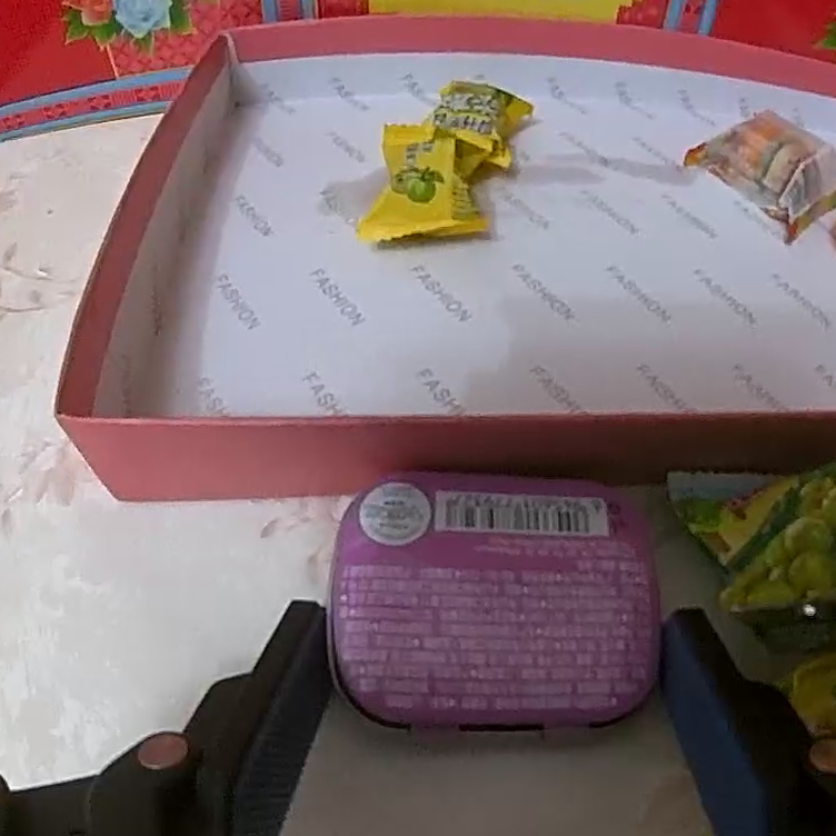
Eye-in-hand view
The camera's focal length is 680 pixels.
[INFO] depth of the shallow pink box located at (628,329): 17.1 cm
[INFO] the purple packet located at (479,599) width: 5.6 cm
